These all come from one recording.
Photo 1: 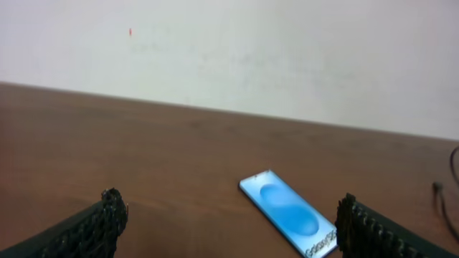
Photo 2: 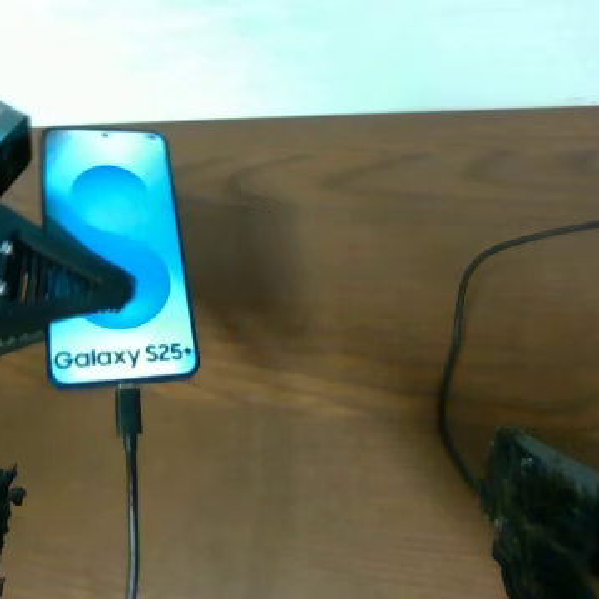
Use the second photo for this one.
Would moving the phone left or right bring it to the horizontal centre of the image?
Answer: right
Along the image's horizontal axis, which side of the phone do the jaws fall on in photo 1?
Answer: left
